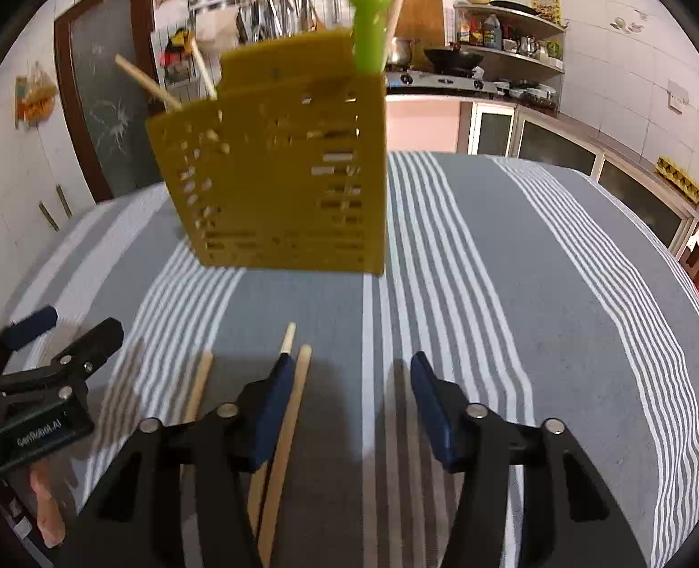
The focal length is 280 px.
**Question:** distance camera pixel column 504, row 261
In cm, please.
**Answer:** About 18.4 cm from the camera.

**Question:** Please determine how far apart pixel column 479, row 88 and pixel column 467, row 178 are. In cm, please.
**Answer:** It's about 118.9 cm.

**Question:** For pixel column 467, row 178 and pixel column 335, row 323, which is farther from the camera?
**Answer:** Pixel column 467, row 178 sits farther back.

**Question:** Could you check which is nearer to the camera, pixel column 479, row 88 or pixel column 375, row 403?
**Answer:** Pixel column 375, row 403, it seems.

